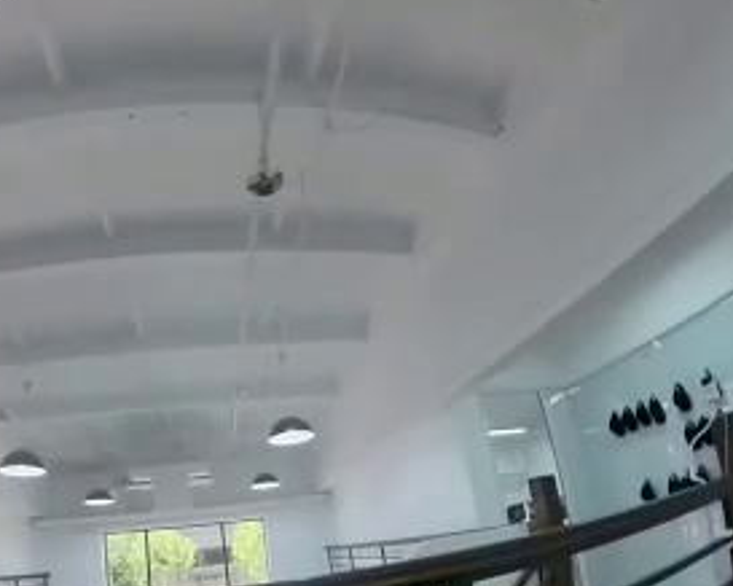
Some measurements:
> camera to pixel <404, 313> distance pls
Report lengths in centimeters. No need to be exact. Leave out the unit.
450
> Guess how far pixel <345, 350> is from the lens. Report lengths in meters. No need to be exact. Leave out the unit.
5.45
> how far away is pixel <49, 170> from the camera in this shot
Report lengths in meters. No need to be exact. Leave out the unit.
2.53
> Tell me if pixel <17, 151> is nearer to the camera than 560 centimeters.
Yes.
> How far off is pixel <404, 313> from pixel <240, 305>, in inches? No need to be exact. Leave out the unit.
71
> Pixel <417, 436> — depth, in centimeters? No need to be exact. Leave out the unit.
446
